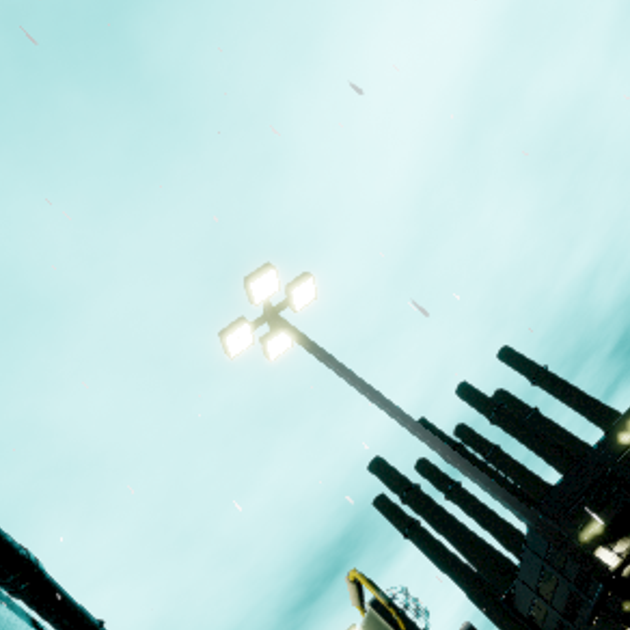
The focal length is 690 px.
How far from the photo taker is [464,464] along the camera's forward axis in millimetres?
11551

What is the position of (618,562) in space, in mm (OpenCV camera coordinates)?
(24855, 20522, 55943)

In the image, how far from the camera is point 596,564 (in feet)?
33.2

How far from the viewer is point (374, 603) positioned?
107 inches

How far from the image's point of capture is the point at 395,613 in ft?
8.56

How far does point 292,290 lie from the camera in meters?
14.6

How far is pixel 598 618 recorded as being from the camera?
6411 cm

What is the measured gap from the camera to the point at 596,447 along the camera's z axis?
64.8 meters

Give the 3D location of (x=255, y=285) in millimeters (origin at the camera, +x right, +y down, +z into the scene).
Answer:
(-1197, -518, 13809)

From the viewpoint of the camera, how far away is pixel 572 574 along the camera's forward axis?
63.3 m

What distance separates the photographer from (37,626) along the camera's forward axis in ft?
74.7
